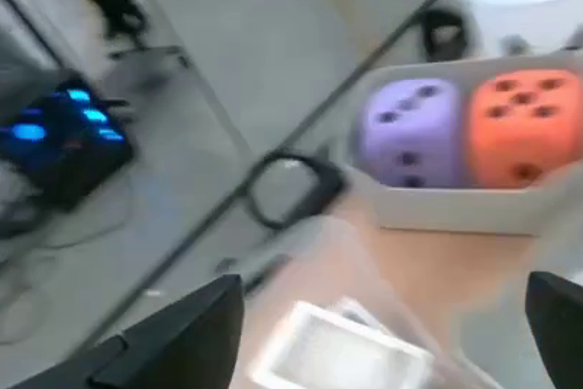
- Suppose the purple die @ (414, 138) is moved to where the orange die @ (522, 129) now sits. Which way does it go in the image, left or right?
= right
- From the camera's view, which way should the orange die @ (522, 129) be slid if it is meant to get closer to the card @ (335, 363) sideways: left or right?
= left
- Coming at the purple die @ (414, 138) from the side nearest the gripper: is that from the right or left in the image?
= left
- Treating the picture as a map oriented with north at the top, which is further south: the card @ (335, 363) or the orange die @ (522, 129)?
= the card
